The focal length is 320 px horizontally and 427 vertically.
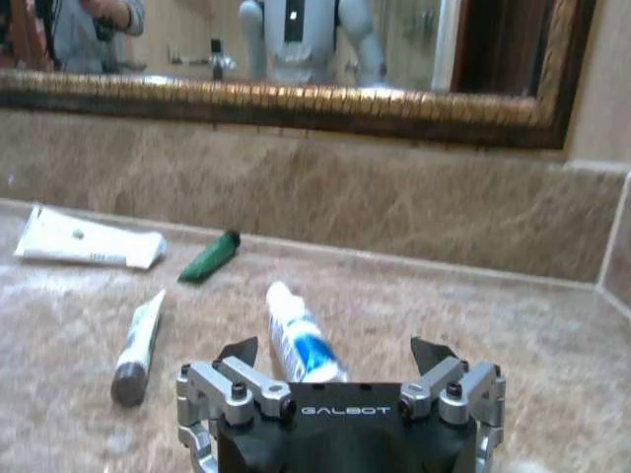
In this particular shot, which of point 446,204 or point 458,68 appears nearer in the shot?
point 446,204

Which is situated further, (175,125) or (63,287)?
(175,125)

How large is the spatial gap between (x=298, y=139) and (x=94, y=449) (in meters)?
0.36

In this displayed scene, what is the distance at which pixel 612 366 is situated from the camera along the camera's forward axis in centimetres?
30.5

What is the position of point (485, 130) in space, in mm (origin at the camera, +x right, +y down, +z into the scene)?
(219, -110, 417)

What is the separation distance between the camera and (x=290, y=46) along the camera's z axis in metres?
1.16

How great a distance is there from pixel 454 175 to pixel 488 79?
1.03 m

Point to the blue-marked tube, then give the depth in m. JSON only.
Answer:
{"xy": [301, 342], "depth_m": 0.239}

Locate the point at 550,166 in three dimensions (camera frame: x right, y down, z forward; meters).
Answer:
(0.304, -0.076, 0.415)

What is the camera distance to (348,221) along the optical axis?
1.580 feet

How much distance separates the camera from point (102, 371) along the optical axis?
266 millimetres

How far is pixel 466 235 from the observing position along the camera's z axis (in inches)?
17.84

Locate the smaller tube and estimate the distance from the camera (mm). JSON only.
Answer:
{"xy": [134, 344], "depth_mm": 259}

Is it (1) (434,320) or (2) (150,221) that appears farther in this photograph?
(2) (150,221)

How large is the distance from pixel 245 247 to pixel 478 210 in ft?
1.11

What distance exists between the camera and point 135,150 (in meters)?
0.53

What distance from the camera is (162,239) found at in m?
0.44

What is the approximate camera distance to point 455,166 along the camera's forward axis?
17.18 inches

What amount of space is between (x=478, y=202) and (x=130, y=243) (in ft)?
1.54
